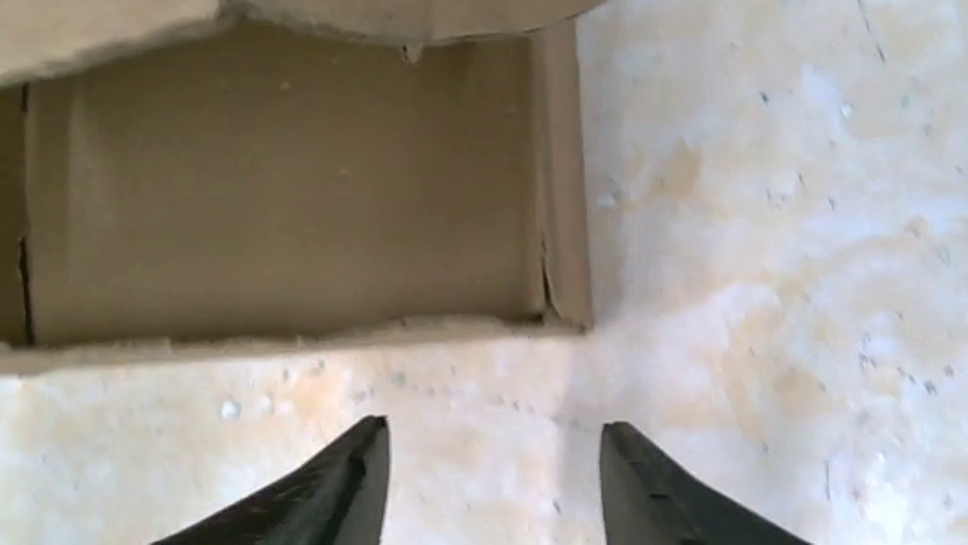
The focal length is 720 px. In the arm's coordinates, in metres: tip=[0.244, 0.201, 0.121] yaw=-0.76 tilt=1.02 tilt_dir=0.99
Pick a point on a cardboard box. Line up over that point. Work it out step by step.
Cardboard box: at (209, 122)
Spot straight below the gripper: (578, 444)
Gap right in the picture ≈ -0.145 m
Gap up in the picture ≈ 0.127 m
Picture right, in the arm's axes = (cos(yaw), sin(yaw)) = (cos(-0.76), sin(-0.76)) = (0.725, -0.689)
Picture up, in the arm's axes = (-sin(yaw), cos(yaw)) = (0.689, 0.725)
Move = gap right × picture right + gap up × picture up = -0.145 × (0.725, -0.689) + 0.127 × (0.689, 0.725) = (-0.018, 0.192) m
Goal = tip + move = (0.244, 0.201) + (-0.018, 0.192) = (0.226, 0.393) m
Distance to move = √((-0.018)² + 0.192²) = 0.193 m
Lined up to begin with (within 0.02 m)? 0.193 ≥ 0.02, so no
